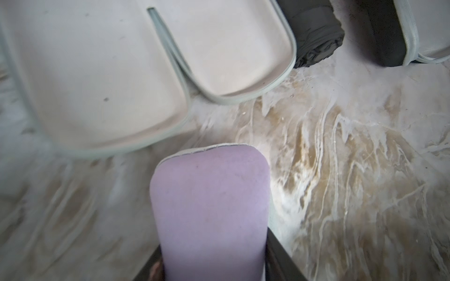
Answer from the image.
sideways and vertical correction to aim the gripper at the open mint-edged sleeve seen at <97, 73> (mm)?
Shift 91 millimeters to the left and 81 millimeters up.

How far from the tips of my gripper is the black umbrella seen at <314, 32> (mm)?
Roughly 168 millimeters.

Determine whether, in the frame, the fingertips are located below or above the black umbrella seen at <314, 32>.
In the frame, the fingertips are below the black umbrella seen at <314, 32>.

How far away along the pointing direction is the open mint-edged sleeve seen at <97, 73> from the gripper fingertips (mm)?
The open mint-edged sleeve seen at <97, 73>: 63 millimeters.

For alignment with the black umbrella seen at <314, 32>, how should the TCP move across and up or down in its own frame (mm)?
To center the black umbrella seen at <314, 32> on the tool axis, the gripper moves 80 millimeters to the right and 109 millimeters up.

